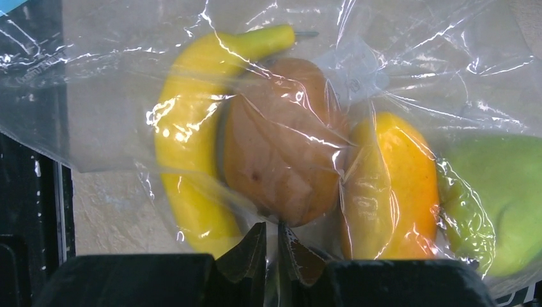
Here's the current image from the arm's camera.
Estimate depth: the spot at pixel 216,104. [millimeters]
156 millimeters.

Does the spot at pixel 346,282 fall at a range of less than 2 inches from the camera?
Yes.

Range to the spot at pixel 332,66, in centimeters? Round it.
19 centimeters.

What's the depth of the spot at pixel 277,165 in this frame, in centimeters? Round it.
14 centimeters.

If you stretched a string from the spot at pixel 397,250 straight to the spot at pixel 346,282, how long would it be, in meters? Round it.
0.13 meters.

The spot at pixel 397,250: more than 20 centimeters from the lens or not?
No.

